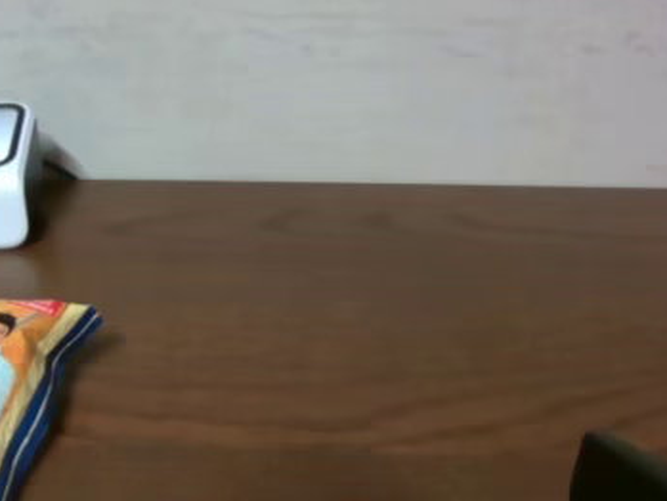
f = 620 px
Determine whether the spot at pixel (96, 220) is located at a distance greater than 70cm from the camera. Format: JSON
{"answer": false}

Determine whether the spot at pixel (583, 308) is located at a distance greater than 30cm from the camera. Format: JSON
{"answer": true}

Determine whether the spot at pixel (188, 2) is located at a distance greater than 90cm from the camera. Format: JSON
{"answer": false}

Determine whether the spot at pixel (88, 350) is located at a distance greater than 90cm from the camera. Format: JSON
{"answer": false}

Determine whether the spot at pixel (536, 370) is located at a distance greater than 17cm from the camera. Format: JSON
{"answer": true}

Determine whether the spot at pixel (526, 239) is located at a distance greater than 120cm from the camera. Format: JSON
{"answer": false}

